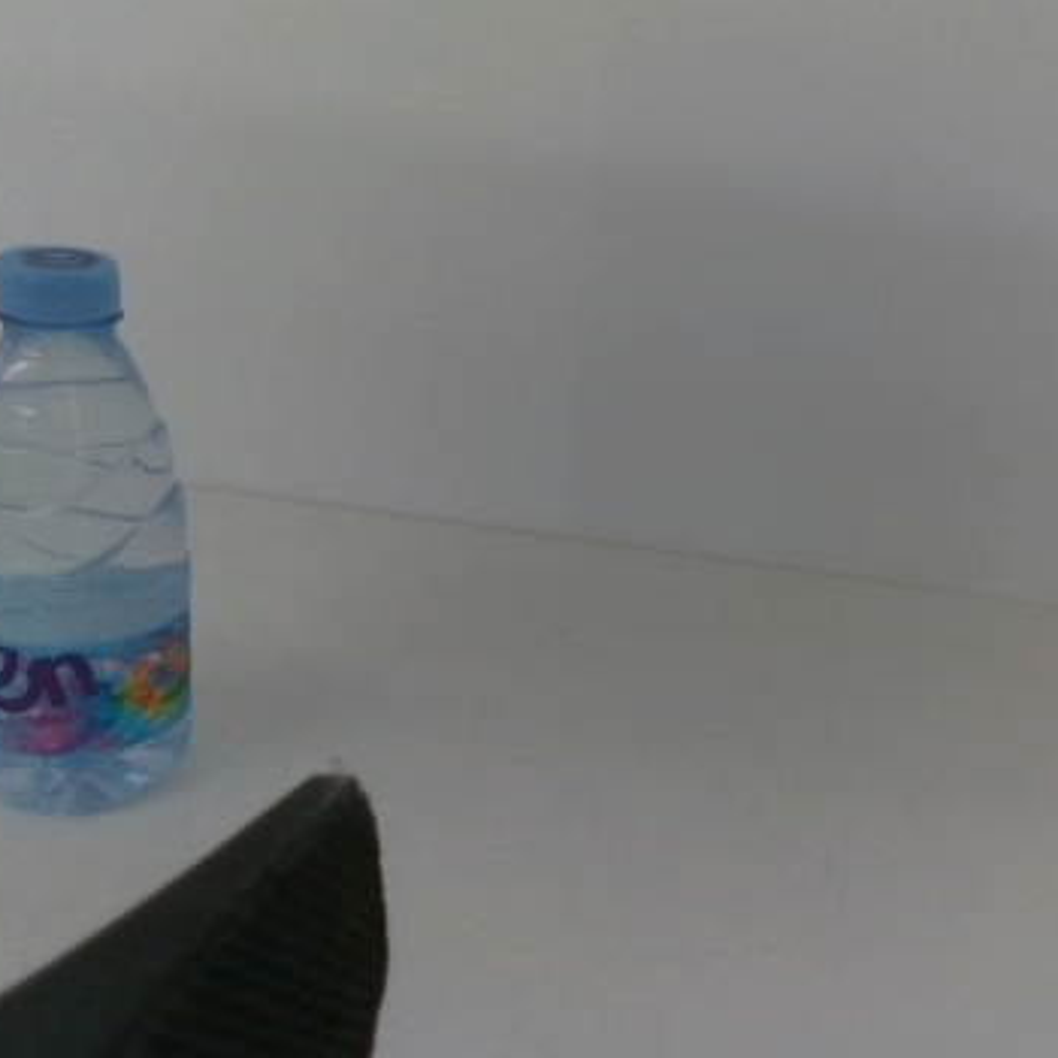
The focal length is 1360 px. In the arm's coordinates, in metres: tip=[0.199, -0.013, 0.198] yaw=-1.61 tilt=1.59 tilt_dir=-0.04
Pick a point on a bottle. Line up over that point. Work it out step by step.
Bottle: at (68, 560)
Spot straight below the gripper: below the picture
Offset right in the picture ≈ -0.180 m
Offset up in the picture ≈ 0.253 m
Picture right, in the arm's axes = (cos(yaw), sin(yaw)) = (cos(-1.61), sin(-1.61)) = (-0.039, -0.999)
Picture up, in the arm's axes = (-sin(yaw), cos(yaw)) = (0.999, -0.039)
Move = offset right * picture right + offset up * picture up = -0.180 * (-0.039, -0.999) + 0.253 * (0.999, -0.039) = (0.260, 0.170) m
Goal = tip + move = (0.199, -0.013) + (0.260, 0.170) = (0.459, 0.157) m
Distance to move = sqrt(0.260^2 + 0.170^2) = 0.311 m
Lined up before moving (within 0.02 m)? 0.311 >= 0.02, so no
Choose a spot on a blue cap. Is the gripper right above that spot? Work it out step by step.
Blue cap: at (52, 282)
Spot straight below the gripper: below the picture
Offset right in the picture ≈ -0.186 m
Offset up in the picture ≈ 0.263 m
Picture right, in the arm's axes = (cos(yaw), sin(yaw)) = (cos(-1.61), sin(-1.61)) = (-0.039, -0.999)
Picture up, in the arm's axes = (-sin(yaw), cos(yaw)) = (0.999, -0.039)
Move = offset right * picture right + offset up * picture up = -0.186 * (-0.039, -0.999) + 0.263 * (0.999, -0.039) = (0.270, 0.176) m
Goal = tip + move = (0.199, -0.013) + (0.270, 0.176) = (0.469, 0.163) m
Distance to move = sqrt(0.270^2 + 0.176^2) = 0.322 m
Lined up (within 0.02 m)? 0.322 >= 0.02, so no
